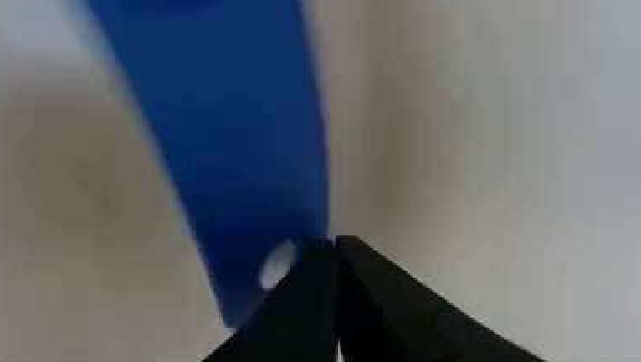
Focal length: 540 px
What's the depth to the point at (588, 17), in inches? Digits only.
=> 4
How long would a straight line from the point at (402, 237) to the point at (630, 170) be, in inches? Digits only.
=> 2
What is the depth value of the point at (251, 67), in inches? Digits only.
=> 4
Please tell me the depth of the point at (86, 274) as seen from the camera. Measure in inches. Digits only.
=> 4
Not the pixel distance, the real one: how far is the point at (588, 17) from the point at (231, 292), in inches? Digits only.
=> 4
